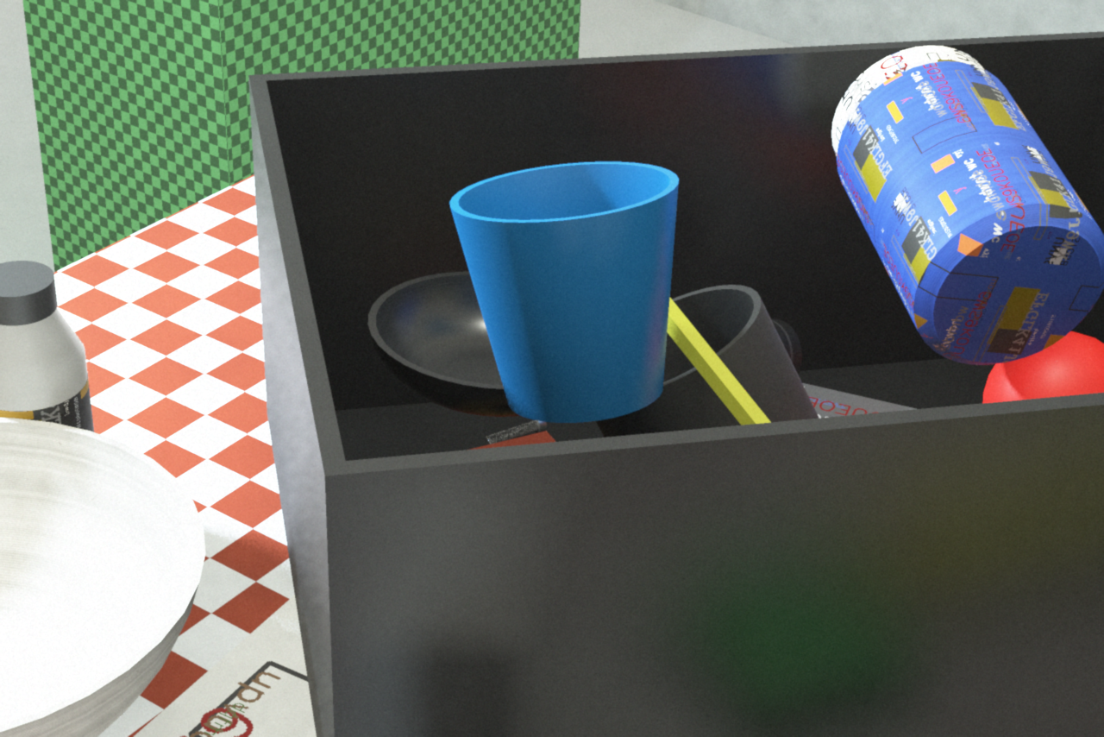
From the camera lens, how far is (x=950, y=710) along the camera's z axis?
66.1cm

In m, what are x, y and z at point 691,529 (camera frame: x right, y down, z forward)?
(0.043, 0.050, 0.595)

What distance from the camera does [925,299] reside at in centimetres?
74.3

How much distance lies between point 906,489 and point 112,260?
0.547 metres

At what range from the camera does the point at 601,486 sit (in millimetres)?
579

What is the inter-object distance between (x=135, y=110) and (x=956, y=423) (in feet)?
6.264

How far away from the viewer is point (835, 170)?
0.882 meters

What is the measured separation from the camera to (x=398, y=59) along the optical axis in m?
2.511

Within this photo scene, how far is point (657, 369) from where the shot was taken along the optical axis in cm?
66.6

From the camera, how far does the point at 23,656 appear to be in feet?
2.415

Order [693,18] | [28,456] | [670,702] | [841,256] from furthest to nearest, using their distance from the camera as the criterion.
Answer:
[693,18] → [841,256] → [28,456] → [670,702]

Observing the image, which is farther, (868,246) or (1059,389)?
(868,246)

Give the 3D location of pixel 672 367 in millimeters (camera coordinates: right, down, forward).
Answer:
(49, -1, 782)

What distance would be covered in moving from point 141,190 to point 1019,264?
6.020ft

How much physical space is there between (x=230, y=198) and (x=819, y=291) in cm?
35.9

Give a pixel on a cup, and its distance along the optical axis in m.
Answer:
[573,284], 0.632 m

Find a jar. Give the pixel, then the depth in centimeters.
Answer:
[966,207], 73.3 centimeters

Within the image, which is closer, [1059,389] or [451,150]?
[1059,389]

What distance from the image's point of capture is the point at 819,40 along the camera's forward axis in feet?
11.557
